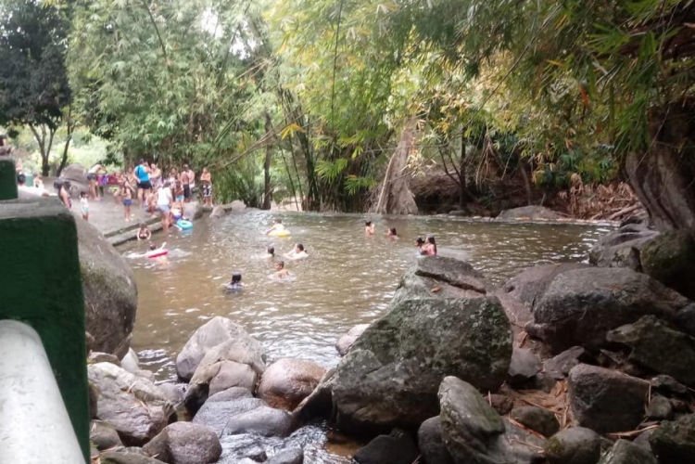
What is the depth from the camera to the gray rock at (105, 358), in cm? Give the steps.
Edge pixels: (87, 358), (119, 360)
True span parallel to the image plane ≈ 26.4 cm
Span in pixels = √((119 - 87)² + (360 - 358)²) = 32 px
Focal length ≈ 590 px
Distance = focal length · true span / span in pixels = 590 · 26.4 / 32 = 486.8 cm
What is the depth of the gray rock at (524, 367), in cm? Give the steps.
Edge pixels: (519, 347), (519, 387)
True span parallel to the image plane ≈ 30.4 cm
Span in pixels = 387 - 347 = 40 px
Distance = focal length · true span / span in pixels = 590 · 30.4 / 40 = 448.4 cm
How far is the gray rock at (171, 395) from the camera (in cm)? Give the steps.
Edge pixels: (157, 386), (187, 386)
True span parallel to the image plane ≈ 28.0 cm
Span in pixels = 187 - 157 = 30 px
Distance = focal length · true span / span in pixels = 590 · 28.0 / 30 = 550.7 cm
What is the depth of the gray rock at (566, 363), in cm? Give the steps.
Edge pixels: (544, 373), (587, 351)
True span parallel to the image plane ≈ 38.4 cm
Span in pixels = √((587 - 544)² + (373 - 351)²) = 48 px
Distance = focal length · true span / span in pixels = 590 · 38.4 / 48 = 472.0 cm
